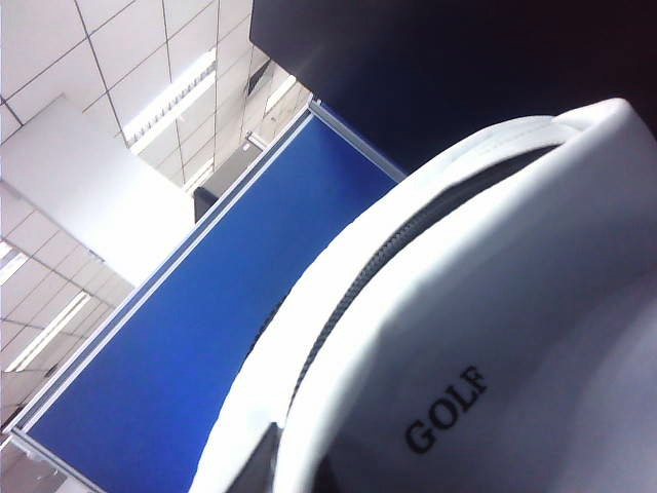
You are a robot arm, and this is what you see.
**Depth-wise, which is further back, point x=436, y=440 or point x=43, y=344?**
point x=43, y=344

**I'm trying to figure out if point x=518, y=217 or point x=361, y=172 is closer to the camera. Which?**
point x=518, y=217

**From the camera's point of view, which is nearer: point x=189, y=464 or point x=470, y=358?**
point x=470, y=358

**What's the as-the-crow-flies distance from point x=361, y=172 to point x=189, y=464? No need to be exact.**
about 0.42 m

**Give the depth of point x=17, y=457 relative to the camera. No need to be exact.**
about 3.38 m

